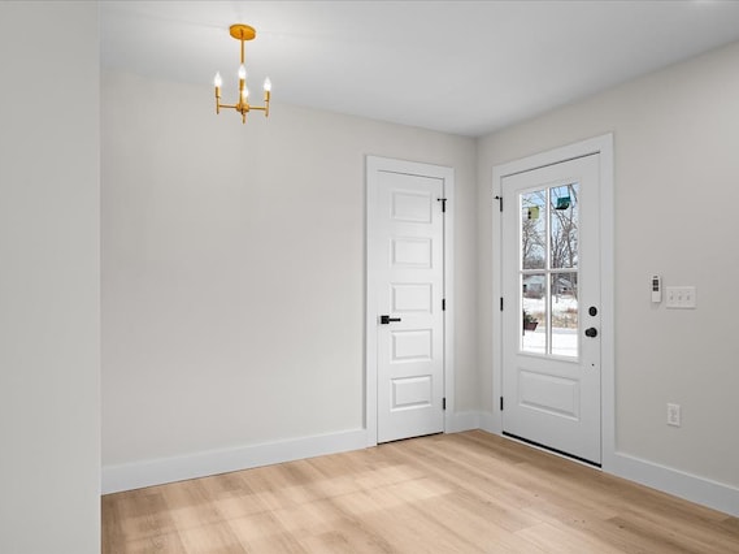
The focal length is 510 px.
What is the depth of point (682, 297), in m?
2.98
